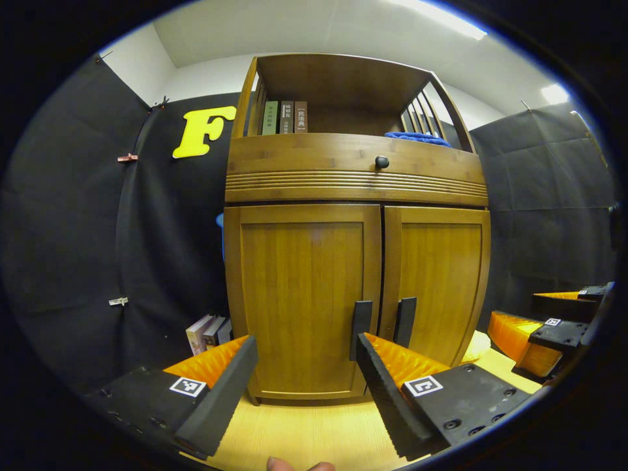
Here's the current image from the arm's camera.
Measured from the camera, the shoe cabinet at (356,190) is 13.6 inches away.
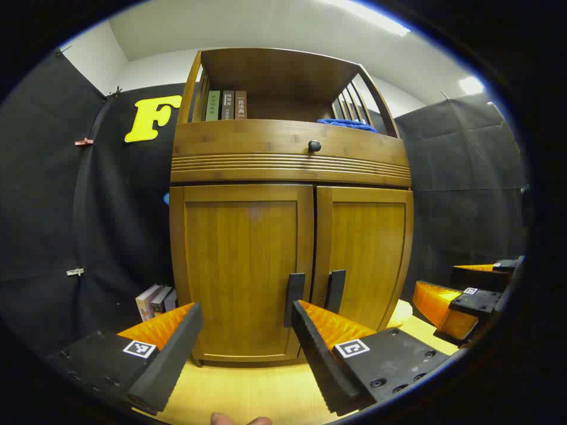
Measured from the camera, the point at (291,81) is 24.4 inches away.
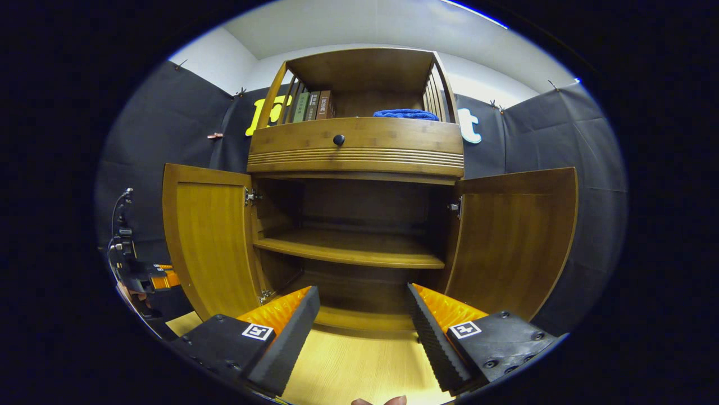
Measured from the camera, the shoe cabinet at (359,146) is 11.9 inches away.
